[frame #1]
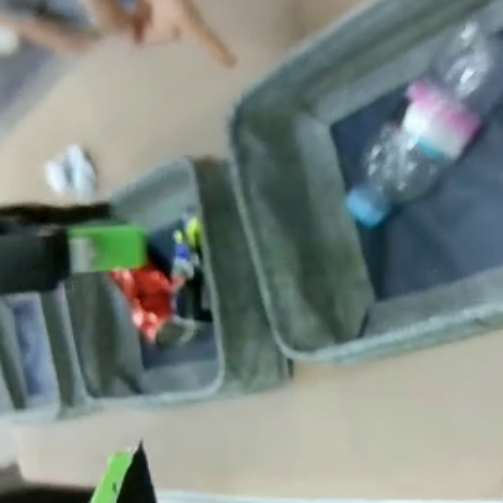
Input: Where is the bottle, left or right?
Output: Right
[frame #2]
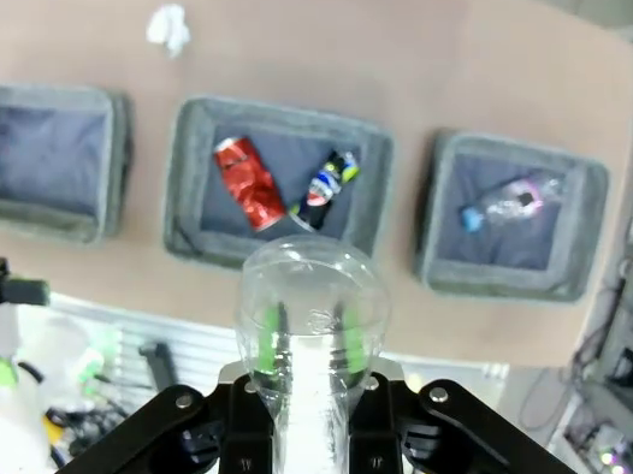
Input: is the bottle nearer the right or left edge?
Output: Right
